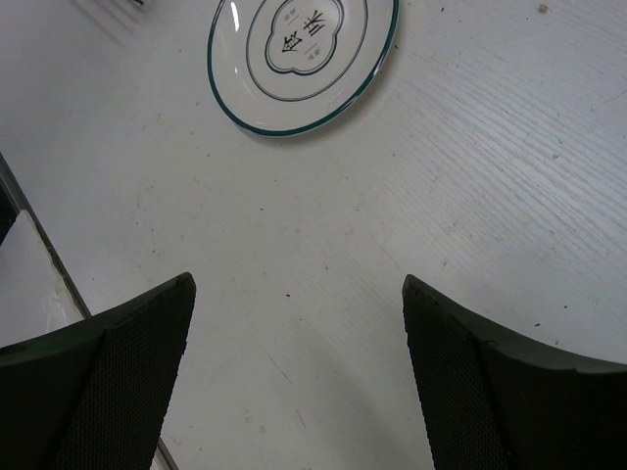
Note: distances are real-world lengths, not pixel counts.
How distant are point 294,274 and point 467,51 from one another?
0.212 m

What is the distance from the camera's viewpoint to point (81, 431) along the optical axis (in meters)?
0.077

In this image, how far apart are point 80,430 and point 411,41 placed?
1.014ft

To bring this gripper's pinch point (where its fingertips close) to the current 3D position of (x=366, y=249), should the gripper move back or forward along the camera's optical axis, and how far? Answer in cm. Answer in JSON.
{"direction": "forward", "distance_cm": 14.5}

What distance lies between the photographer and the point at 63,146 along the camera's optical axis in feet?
1.590

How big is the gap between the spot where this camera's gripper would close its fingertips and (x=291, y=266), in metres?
0.174

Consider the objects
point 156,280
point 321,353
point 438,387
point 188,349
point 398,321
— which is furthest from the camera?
point 156,280

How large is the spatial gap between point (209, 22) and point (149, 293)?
360 mm

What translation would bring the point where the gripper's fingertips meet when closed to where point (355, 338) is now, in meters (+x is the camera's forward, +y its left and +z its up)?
(0.144, -0.038, -0.058)

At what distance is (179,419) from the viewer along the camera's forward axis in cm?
36.8

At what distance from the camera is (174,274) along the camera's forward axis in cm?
38.2

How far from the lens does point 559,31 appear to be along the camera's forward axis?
245mm

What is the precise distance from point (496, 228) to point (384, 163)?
0.305ft

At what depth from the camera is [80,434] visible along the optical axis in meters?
0.077

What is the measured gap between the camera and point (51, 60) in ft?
1.676

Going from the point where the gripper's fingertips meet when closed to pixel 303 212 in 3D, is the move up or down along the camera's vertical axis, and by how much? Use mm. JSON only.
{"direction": "up", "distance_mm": 40}

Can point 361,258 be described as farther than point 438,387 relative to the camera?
Yes

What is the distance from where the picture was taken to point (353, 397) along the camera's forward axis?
0.292 metres

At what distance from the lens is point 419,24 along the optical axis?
0.287 meters

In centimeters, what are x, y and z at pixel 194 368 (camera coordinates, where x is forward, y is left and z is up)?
(36.3, 11.3, -12.1)

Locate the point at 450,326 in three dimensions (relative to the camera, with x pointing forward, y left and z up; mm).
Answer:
(96, -34, -22)

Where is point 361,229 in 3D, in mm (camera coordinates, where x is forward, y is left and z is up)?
(297, -37, 9)

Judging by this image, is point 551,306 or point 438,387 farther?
point 551,306

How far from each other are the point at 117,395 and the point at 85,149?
1.516ft

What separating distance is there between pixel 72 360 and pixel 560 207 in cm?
26.4

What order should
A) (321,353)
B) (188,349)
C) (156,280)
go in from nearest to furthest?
(321,353) → (188,349) → (156,280)

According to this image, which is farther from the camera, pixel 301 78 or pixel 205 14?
pixel 205 14
